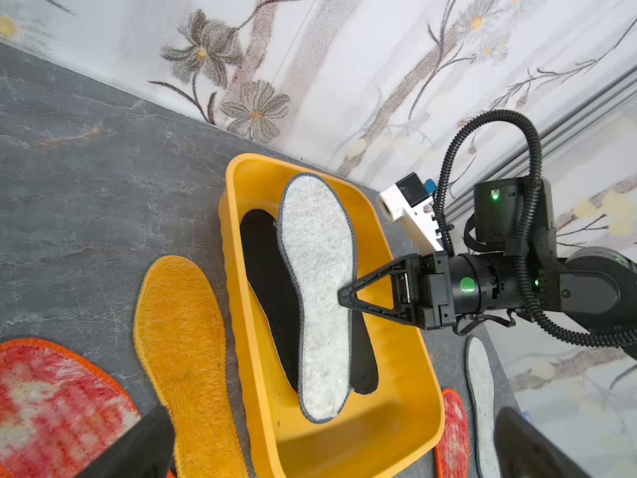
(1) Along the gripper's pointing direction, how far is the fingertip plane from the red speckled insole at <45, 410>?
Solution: ~3.3 inches
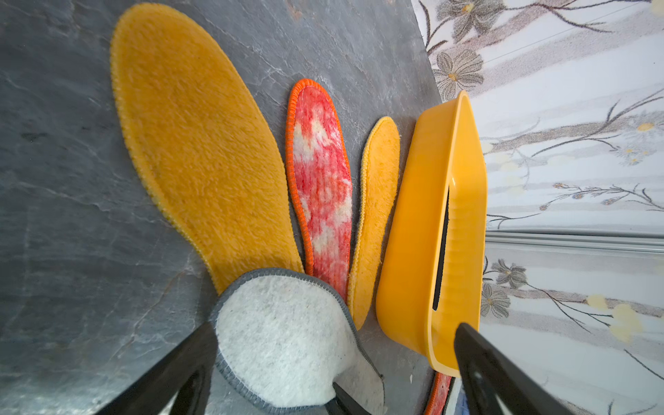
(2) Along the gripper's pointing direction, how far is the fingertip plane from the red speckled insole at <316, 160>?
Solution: ~5.0 inches
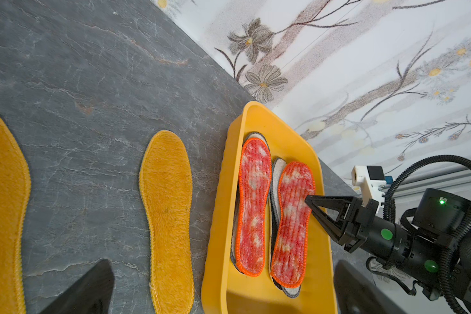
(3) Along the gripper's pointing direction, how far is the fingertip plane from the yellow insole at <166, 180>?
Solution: ~7.5 inches
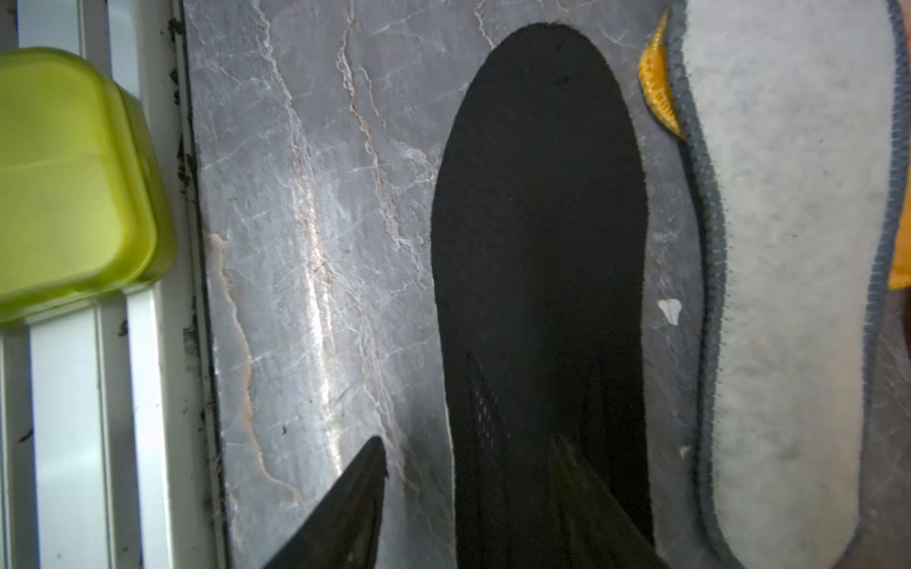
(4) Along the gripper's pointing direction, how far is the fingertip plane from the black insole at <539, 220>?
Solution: ~2.1 inches
